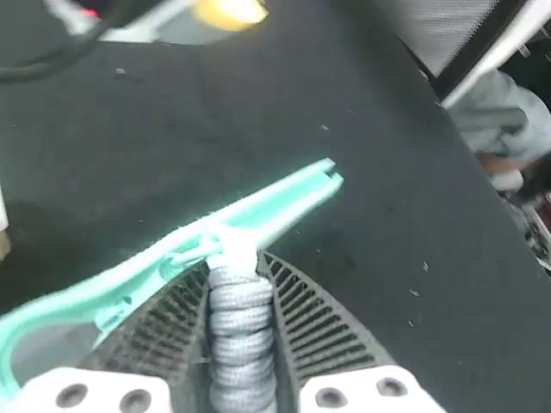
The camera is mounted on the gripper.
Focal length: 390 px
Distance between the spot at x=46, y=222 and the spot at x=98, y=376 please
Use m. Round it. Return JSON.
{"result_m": 0.25}
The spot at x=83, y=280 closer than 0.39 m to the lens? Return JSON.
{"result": true}
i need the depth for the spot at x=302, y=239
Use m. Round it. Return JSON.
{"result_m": 0.36}
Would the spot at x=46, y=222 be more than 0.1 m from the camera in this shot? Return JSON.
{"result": true}
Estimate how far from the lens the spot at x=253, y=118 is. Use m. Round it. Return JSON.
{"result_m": 0.39}
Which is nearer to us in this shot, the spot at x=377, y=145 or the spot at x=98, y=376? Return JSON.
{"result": "spot at x=98, y=376"}
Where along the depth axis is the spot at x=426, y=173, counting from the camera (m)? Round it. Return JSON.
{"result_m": 0.45}
